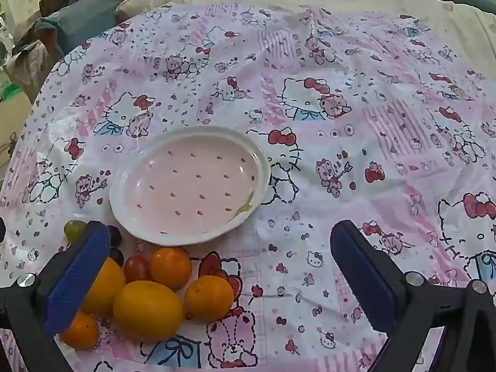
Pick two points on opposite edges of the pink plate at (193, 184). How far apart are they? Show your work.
Real size ≈ 19.5 cm
Edges: (118, 221), (261, 149)
Apparent size = √((261 - 118)² + (221 - 149)²) = 160 px
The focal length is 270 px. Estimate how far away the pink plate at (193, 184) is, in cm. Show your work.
Depth = focal length × real size / apparent size = 270 × 19.5 / 160 = 32.9 cm
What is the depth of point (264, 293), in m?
0.215
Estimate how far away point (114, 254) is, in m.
0.262
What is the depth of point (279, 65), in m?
0.534
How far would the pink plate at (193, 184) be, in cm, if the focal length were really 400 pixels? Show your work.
Depth = focal length × real size / apparent size = 400 × 19.5 / 160 = 48.8 cm
